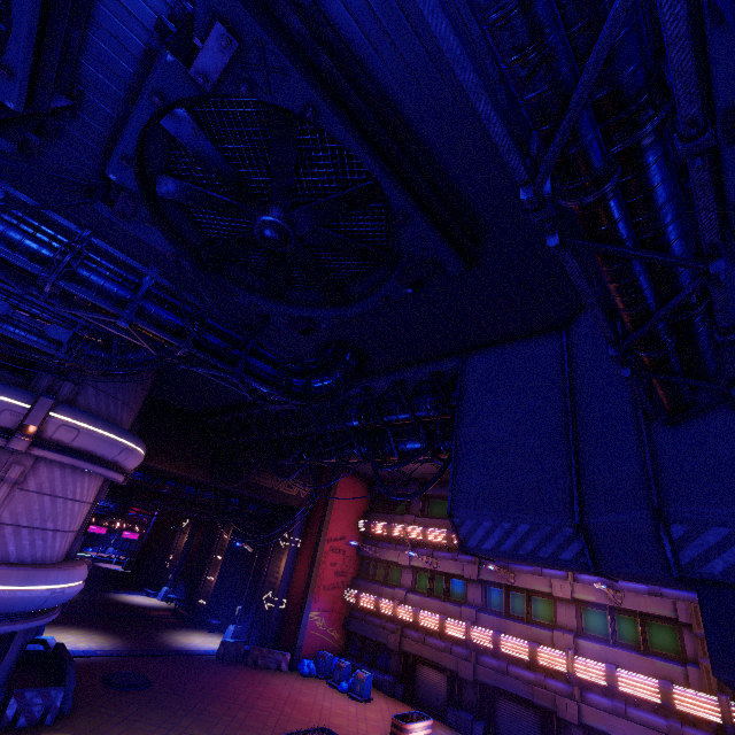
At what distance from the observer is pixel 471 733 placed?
1833 cm

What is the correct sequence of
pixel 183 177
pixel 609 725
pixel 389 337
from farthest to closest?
pixel 609 725 → pixel 389 337 → pixel 183 177

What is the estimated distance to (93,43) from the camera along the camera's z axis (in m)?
5.45

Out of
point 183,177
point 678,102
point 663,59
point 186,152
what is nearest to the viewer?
point 678,102

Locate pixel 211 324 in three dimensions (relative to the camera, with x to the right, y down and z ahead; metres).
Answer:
(-3.81, -1.05, 8.99)

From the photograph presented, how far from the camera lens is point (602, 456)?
6.73m

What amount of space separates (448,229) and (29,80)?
6.23m

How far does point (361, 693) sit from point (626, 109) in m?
26.6

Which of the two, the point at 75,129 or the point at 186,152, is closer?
the point at 186,152

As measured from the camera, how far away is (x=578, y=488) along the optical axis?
7.30 metres

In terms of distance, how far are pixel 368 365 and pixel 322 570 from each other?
19342mm

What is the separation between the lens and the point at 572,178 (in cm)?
272

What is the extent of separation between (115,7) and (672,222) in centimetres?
739

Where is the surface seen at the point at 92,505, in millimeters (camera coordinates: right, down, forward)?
(-10928, 5498, 14602)

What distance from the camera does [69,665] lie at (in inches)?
581

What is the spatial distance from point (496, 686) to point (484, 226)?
884 inches

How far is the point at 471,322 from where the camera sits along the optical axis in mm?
9617

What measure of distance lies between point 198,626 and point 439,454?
27.1 m

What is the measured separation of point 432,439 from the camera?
1305cm

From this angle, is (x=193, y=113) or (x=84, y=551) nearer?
(x=193, y=113)

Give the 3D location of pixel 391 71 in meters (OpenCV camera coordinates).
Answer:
(0.32, -4.08, 5.07)

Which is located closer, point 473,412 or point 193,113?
point 193,113

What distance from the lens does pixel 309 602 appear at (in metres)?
24.2
